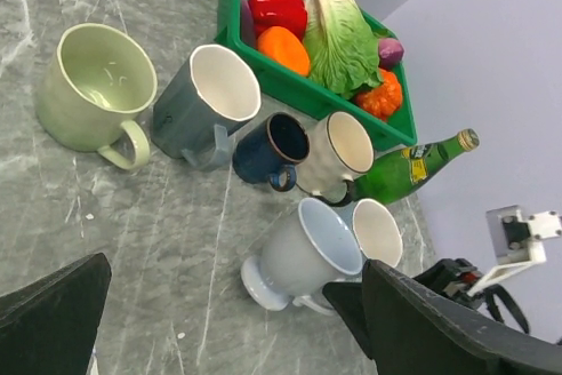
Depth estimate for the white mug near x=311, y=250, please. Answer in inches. around 15.3 inches
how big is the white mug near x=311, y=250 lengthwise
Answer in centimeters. around 11.7 centimeters
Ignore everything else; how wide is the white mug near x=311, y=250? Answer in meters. around 0.067 meters
